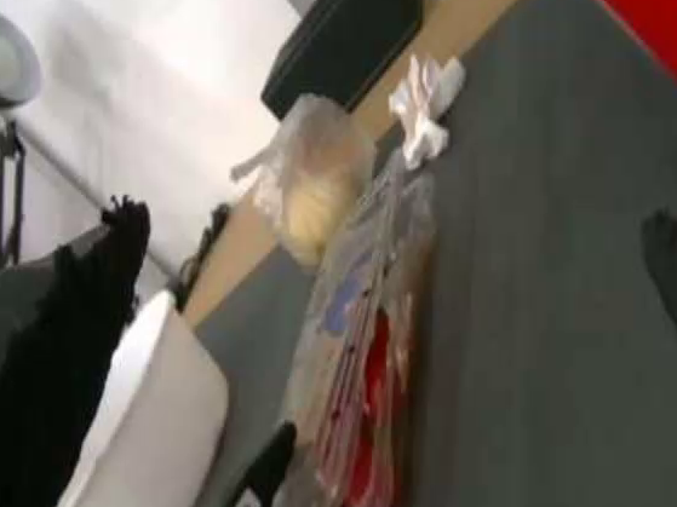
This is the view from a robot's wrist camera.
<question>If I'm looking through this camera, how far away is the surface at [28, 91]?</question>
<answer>883mm</answer>
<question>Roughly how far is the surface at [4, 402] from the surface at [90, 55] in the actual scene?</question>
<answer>1000mm</answer>
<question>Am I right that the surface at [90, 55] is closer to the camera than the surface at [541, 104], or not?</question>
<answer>nope</answer>
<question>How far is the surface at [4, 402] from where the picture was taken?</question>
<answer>73mm</answer>
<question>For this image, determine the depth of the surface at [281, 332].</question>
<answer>546mm</answer>
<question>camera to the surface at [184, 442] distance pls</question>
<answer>496mm</answer>
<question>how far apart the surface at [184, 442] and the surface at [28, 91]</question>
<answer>599mm</answer>
